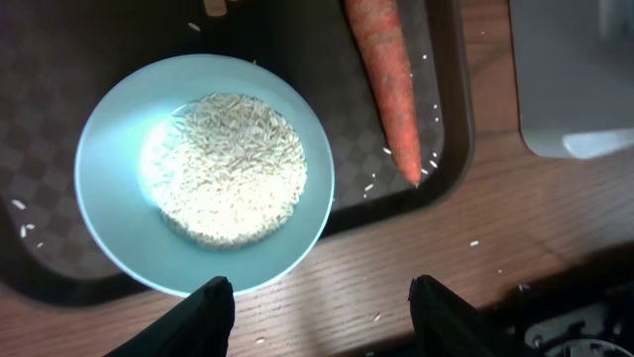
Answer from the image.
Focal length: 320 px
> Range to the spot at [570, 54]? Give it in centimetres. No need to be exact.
19
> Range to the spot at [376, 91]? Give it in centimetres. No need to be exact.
19
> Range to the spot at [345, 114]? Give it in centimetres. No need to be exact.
21
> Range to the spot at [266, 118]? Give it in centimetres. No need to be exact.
19
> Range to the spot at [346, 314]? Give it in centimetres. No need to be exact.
24
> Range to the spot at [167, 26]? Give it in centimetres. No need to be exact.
18
